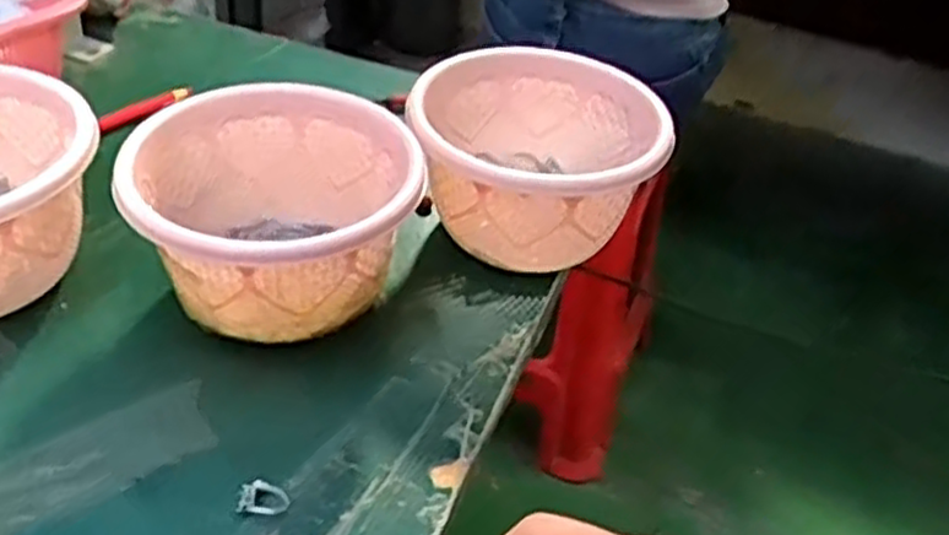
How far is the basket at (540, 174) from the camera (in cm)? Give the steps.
Edge pixels: (408, 125), (673, 125)
Actual size ≈ 15.8 cm
Size in the image = 673 - 408 = 265 px
Focal length ≈ 890 px
Depth = focal length · actual size / size in the image = 890 · 15.8 / 265 = 53.1 cm
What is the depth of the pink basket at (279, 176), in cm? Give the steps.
Edge pixels: (111, 190), (426, 190)
Actual size ≈ 16.8 cm
Size in the image = 426 - 111 = 315 px
Depth = focal length · actual size / size in the image = 890 · 16.8 / 315 = 47.5 cm
